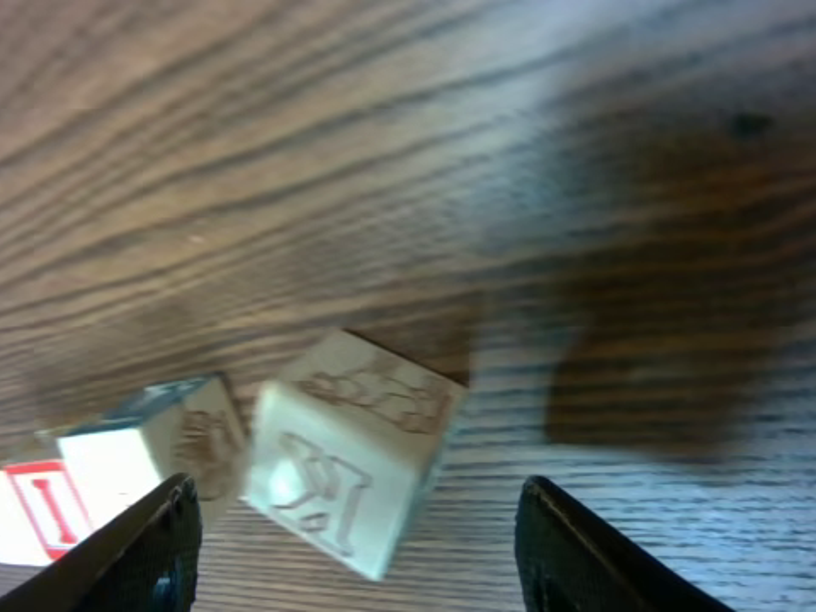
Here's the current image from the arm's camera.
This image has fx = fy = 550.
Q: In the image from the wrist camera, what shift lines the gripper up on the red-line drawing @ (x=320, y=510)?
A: 6 millimeters left, then 3 millimeters down
